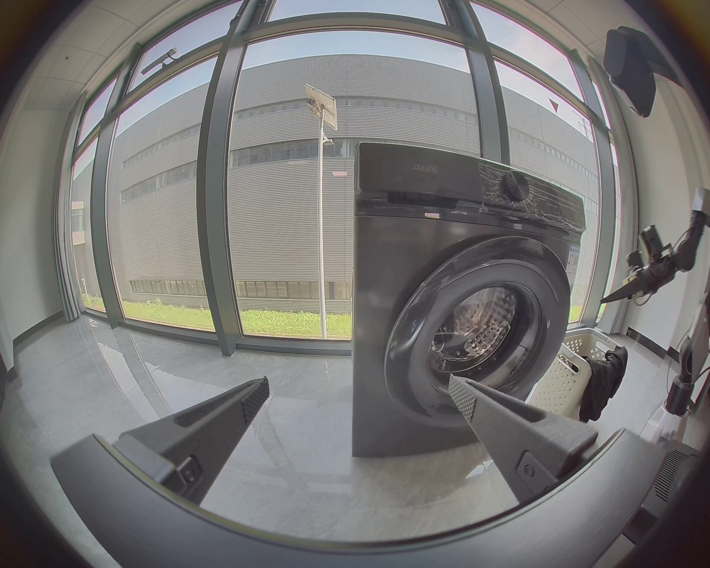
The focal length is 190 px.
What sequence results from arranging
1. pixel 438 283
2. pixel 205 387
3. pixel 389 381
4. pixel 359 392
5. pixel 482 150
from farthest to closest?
pixel 482 150 > pixel 205 387 > pixel 359 392 > pixel 389 381 > pixel 438 283

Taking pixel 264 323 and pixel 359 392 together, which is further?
pixel 264 323

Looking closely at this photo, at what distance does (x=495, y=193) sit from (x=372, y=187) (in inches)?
8.67

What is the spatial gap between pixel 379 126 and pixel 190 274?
140.2cm

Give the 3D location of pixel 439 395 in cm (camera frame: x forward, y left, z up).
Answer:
(38.2, -19.6, -25.6)

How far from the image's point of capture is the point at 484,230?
0.294 meters

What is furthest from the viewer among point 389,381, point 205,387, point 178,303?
point 178,303

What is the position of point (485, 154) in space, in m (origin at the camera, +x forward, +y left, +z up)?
(0.793, -0.712, 0.708)

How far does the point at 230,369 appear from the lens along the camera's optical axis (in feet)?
2.873

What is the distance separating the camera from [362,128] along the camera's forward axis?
79.6cm

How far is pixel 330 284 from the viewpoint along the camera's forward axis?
1.027 m

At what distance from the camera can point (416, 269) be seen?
317mm

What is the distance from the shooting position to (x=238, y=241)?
0.959 m

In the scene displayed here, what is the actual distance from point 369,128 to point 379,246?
86.6 cm

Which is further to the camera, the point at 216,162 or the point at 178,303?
the point at 178,303

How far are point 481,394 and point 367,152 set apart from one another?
1.073ft

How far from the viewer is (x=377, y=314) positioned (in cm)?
34.1

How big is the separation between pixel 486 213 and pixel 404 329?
0.817 feet

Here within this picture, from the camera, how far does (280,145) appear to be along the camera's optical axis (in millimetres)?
822

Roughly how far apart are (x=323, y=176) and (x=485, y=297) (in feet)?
2.884

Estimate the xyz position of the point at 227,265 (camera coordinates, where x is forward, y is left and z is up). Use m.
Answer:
(0.971, 0.720, 0.106)

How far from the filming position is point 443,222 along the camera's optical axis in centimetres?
29.2
